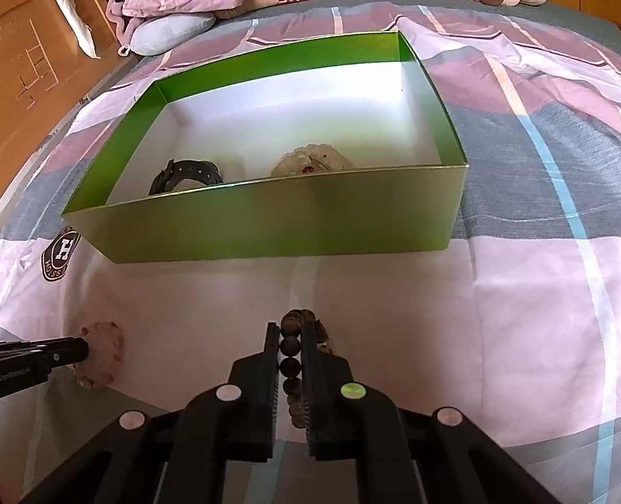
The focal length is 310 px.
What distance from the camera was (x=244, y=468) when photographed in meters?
0.14

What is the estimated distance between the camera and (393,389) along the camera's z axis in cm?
15.1

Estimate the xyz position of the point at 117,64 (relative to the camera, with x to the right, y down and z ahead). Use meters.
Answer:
(-0.533, -0.537, 0.641)

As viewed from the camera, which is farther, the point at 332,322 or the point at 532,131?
the point at 532,131

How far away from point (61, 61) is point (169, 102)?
0.53 metres

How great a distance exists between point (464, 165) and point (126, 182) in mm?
281

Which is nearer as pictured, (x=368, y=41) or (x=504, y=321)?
(x=504, y=321)

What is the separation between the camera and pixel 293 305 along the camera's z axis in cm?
19.0

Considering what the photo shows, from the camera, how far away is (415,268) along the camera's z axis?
187 mm

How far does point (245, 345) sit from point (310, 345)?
0.09 meters

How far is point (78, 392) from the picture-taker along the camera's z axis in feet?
0.58

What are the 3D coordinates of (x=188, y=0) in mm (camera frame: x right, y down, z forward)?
(-276, -605, 522)

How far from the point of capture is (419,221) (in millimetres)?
167

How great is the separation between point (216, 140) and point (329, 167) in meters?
0.17

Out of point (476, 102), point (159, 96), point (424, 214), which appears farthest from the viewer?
point (159, 96)

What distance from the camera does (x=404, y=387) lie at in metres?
0.15

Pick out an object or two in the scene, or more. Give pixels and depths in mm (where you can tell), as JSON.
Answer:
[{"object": "black watch", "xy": [186, 172], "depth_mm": 189}, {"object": "green box", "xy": [285, 222], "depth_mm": 177}, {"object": "dark bead bracelet", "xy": [289, 360]}]

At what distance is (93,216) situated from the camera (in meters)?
0.18
